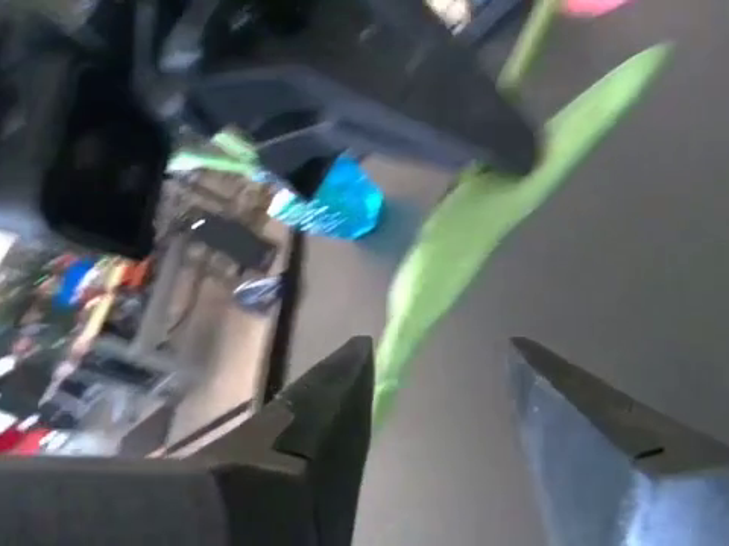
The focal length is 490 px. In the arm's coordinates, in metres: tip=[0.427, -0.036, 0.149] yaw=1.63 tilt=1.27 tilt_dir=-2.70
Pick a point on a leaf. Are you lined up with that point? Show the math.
Leaf: pixel (435, 281)
Where the gripper would land if it went straight down: (446, 362)
Error right in the picture ≈ 0.008 m (measured in the arm's xy plane; from this camera angle, the point appears left of the landing spot)
Error up in the picture ≈ 0.014 m
Picture right, in the arm's axes = (cos(yaw), sin(yaw)) = (cos(1.63), sin(1.63)) = (-0.059, 0.998)
Picture up, in the arm's axes = (-sin(yaw), cos(yaw)) = (-0.998, -0.059)
Move = error right × picture right + error up × picture up = 0.008 × (-0.059, 0.998) + 0.014 × (-0.998, -0.059) = (-0.014, 0.007) m
Goal = tip + move = (0.427, -0.036) + (-0.014, 0.007) = (0.413, -0.029) m
Distance to move = √((-0.014)² + 0.007²) = 0.016 m
Lined up (within 0.02 m)? 0.016 < 0.02, so yes
